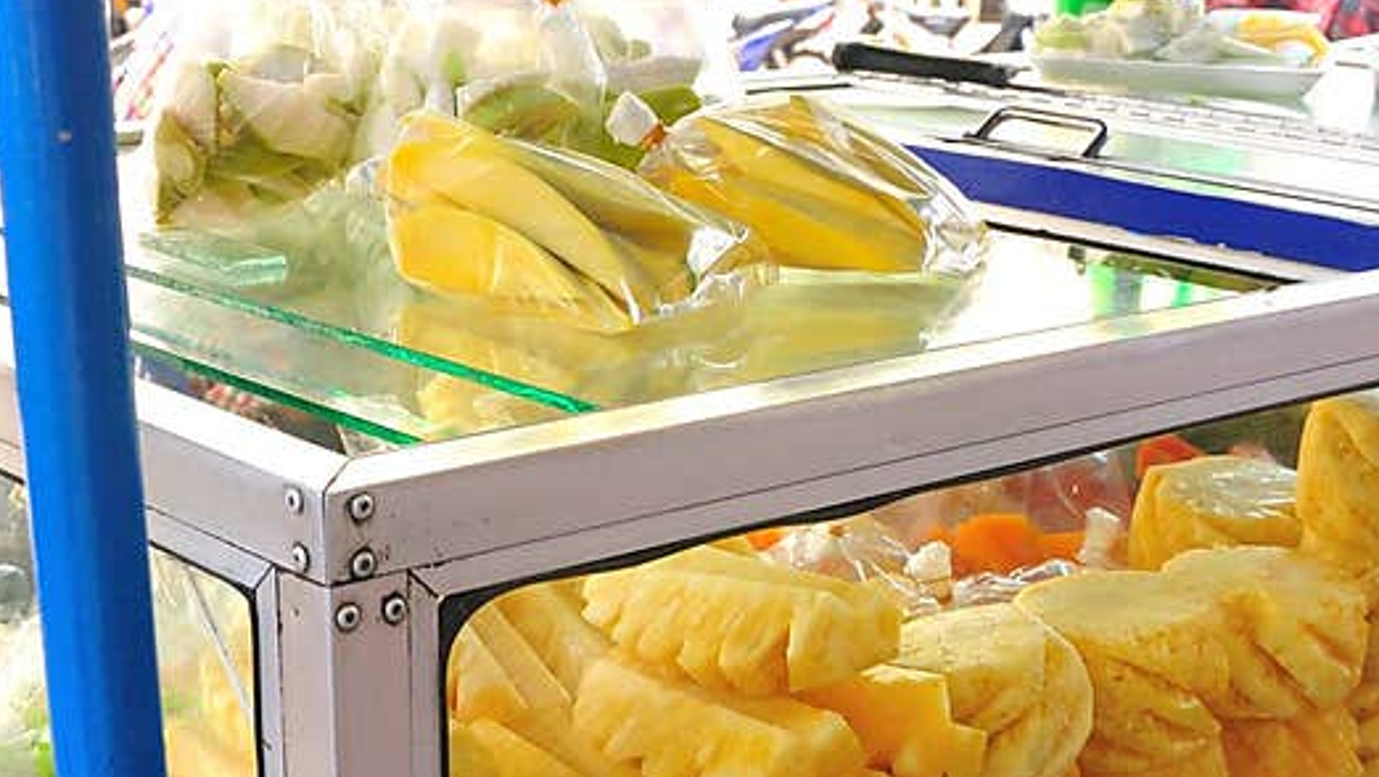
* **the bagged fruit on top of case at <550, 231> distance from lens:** 67.7 inches.
